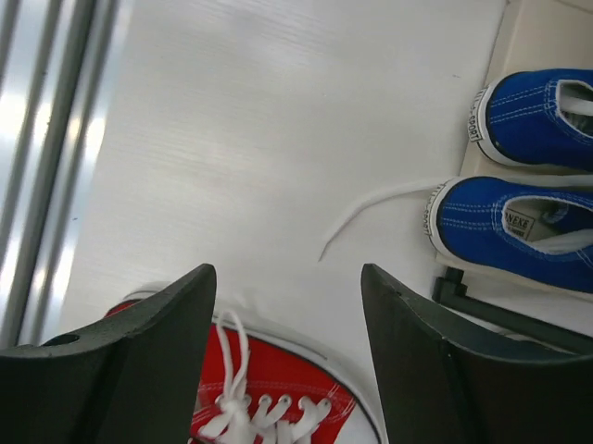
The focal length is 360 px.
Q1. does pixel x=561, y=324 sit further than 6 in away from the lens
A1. yes

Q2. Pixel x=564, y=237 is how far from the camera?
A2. 9.9 in

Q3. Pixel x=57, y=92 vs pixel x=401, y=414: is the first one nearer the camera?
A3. no

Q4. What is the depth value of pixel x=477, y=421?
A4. 2.4 in

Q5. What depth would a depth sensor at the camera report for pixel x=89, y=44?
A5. 11.3 in

